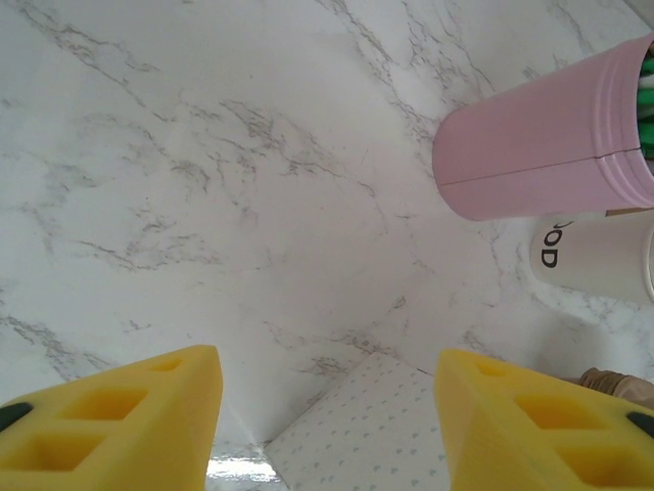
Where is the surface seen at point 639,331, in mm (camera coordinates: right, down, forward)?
(396, 110, 497)

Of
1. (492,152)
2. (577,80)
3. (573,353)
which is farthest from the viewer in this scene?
(573,353)

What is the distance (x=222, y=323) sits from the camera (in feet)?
0.871

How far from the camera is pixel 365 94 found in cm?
31.5

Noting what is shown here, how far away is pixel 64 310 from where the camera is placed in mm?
226

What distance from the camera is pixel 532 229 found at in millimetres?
405

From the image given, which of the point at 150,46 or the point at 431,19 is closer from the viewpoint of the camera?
the point at 150,46

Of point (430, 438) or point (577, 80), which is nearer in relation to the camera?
point (430, 438)

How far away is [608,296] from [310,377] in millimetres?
276

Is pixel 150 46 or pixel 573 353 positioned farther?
pixel 573 353

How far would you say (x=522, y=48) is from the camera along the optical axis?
15.71 inches

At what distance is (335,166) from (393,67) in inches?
4.06

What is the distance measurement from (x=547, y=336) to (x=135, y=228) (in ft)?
1.330

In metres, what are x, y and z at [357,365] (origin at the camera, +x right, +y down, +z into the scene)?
(0.025, 0.095, 0.312)

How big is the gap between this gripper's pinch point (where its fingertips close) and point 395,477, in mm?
138

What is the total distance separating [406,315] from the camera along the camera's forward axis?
334 mm

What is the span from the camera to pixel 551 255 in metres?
0.380

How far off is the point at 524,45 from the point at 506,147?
0.194 metres

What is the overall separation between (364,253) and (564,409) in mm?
248

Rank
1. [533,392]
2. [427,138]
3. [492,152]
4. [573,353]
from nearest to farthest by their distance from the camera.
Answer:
[533,392] < [492,152] < [427,138] < [573,353]

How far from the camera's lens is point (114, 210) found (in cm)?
23.7

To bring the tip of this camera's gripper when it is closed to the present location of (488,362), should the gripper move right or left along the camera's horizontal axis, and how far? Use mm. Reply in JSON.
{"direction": "right", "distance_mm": 33}

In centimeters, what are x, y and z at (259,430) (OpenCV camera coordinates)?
(-4.6, 12.9, 27.7)

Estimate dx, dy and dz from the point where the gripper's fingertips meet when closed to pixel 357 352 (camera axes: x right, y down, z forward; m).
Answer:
(0.024, 0.054, 0.217)

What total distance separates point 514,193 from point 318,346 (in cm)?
18.4

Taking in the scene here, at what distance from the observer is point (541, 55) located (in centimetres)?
41.2

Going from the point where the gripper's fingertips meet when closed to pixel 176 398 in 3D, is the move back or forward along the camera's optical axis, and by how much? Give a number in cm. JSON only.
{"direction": "back", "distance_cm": 2.5}
